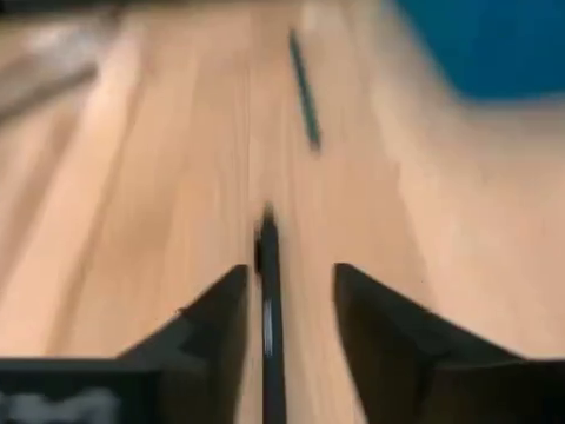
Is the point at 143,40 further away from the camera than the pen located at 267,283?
yes
